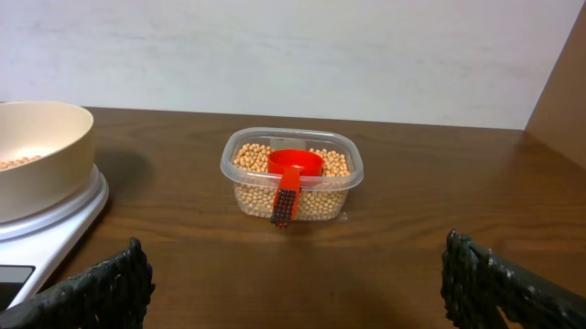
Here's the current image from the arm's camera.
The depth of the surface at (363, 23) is 53.6 cm.
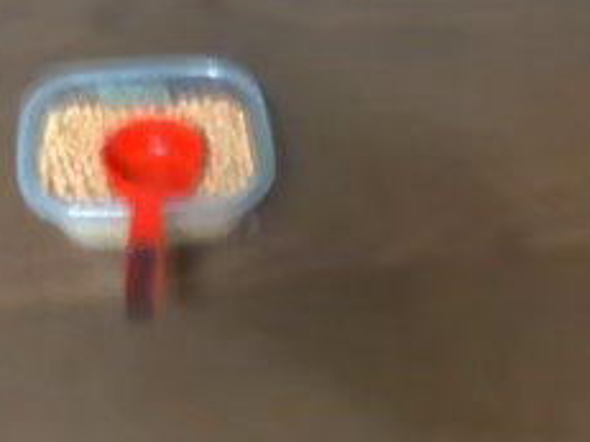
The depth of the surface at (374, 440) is 50.7 cm.
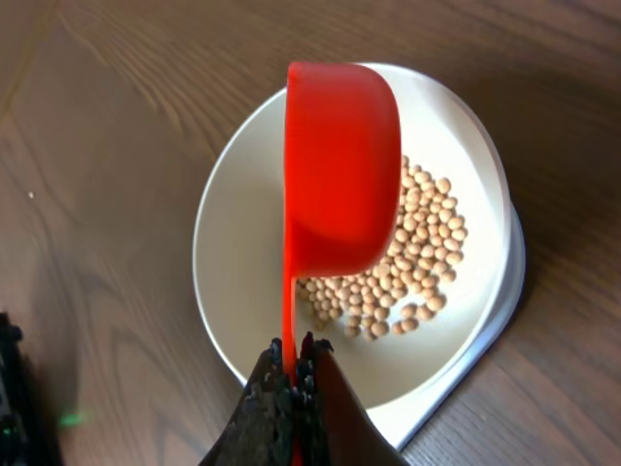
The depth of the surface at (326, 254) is 9.7 cm.
